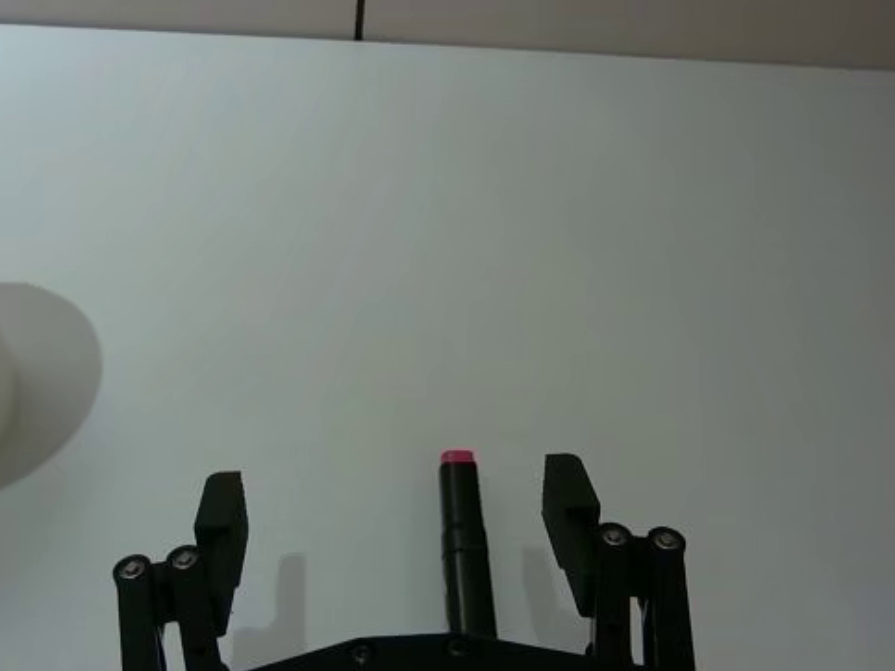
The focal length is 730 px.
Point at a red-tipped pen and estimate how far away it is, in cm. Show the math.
Location: (464, 542)
Endpoints: (441, 546), (485, 544)
Span in pixels = sqrt((485 - 441)^2 + (546 - 544)^2) = 44 px
True span ≈ 1.5 cm
Depth = focal length * true span / span in pixels = 730 * 1.5 / 44 = 24.9 cm
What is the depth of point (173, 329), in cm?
30.8
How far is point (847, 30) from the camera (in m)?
0.421
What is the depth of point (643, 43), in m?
0.431
